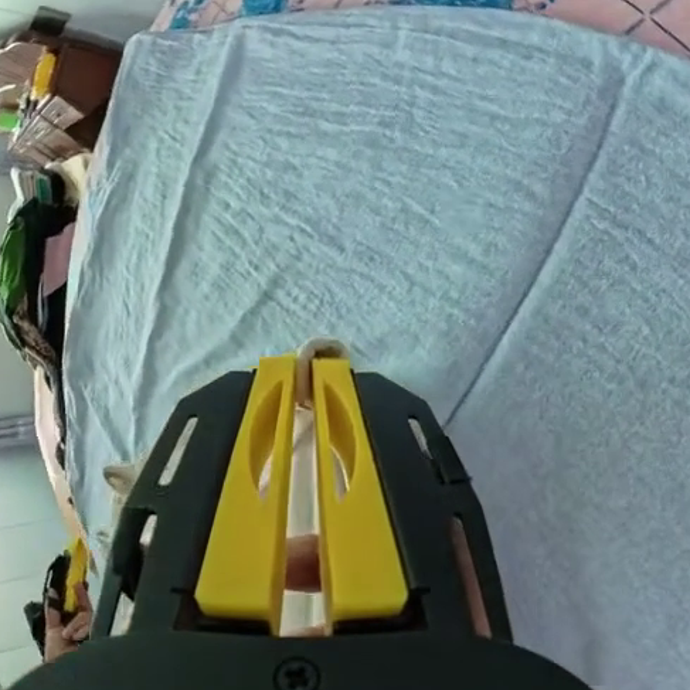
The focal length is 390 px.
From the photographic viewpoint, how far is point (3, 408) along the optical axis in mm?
3159

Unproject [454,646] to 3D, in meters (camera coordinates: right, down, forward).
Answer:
(0.017, 0.043, 0.046)

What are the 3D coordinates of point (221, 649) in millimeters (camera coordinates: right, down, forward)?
(-17, 43, 43)

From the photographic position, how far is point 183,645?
42 mm

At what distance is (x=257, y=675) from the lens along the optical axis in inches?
1.60

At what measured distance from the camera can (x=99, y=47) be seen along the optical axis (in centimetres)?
91.8

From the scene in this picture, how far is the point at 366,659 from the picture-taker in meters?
0.044

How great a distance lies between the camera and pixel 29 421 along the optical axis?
3.394m

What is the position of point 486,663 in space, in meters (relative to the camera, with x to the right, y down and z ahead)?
(0.022, 0.045, 0.044)

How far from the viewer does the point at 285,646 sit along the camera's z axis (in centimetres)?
4.5

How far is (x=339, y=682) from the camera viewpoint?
0.134 ft

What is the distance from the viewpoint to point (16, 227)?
118.6 cm
